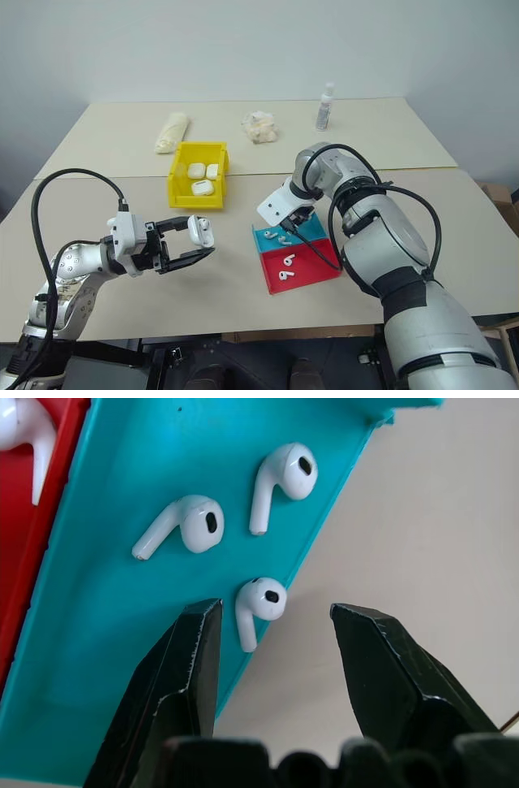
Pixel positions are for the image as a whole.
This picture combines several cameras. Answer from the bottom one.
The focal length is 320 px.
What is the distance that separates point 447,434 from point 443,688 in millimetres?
96

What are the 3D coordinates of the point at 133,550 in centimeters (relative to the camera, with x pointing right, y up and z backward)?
(-3.6, 1.2, -9.5)

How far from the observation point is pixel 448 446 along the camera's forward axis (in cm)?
11.5

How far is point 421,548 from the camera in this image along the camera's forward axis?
12.8cm

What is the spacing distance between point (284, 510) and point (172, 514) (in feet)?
0.124

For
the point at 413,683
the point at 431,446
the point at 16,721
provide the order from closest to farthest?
the point at 413,683, the point at 16,721, the point at 431,446

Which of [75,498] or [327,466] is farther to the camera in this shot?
[327,466]

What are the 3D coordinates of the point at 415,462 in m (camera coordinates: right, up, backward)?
(0.058, 0.047, -0.114)

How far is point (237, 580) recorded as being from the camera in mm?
112

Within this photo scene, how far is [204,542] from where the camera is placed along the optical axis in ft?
0.297

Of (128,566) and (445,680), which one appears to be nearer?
(445,680)

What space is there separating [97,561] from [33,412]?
0.039 metres

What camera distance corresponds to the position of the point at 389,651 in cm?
6.9

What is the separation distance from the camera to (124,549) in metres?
0.096

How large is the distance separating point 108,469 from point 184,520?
0.023 meters

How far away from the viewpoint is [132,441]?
8.9 cm

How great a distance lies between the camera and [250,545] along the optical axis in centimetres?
10.9
